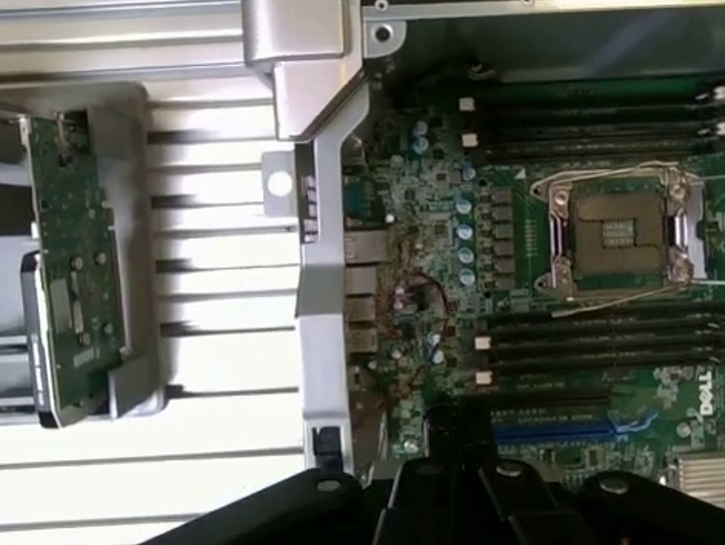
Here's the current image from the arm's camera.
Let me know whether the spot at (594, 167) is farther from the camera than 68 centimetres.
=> No.
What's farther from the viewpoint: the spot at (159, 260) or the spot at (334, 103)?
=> The spot at (159, 260) sits farther back.
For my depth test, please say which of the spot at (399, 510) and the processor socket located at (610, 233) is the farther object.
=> The processor socket located at (610, 233) is more distant.
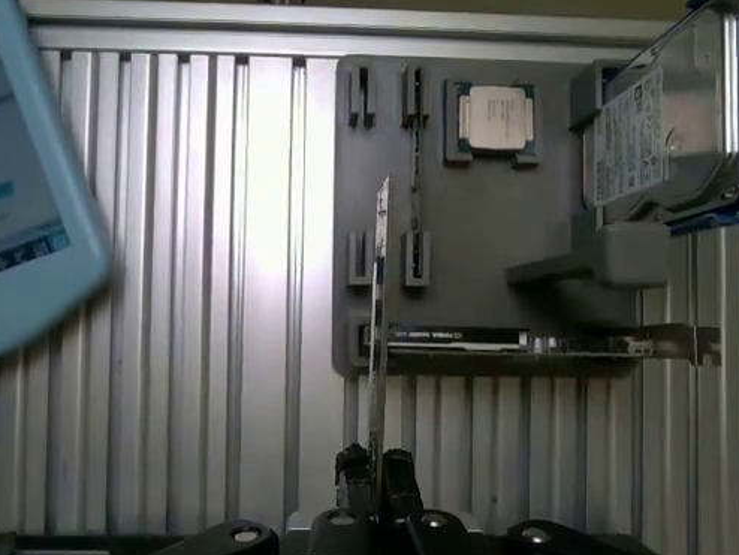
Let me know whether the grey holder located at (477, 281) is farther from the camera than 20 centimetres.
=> Yes.
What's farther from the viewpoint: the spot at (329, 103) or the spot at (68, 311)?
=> The spot at (329, 103) sits farther back.
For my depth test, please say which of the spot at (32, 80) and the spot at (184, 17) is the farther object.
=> The spot at (184, 17) is more distant.
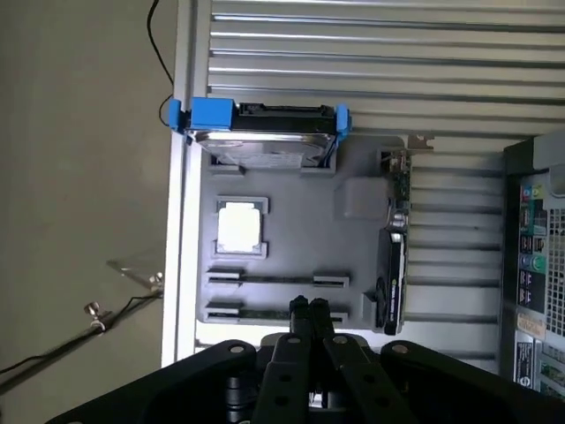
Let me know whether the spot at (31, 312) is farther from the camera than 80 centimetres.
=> Yes.
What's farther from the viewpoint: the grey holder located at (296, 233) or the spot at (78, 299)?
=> The spot at (78, 299) sits farther back.
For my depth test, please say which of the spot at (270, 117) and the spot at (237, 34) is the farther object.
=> The spot at (237, 34) is more distant.
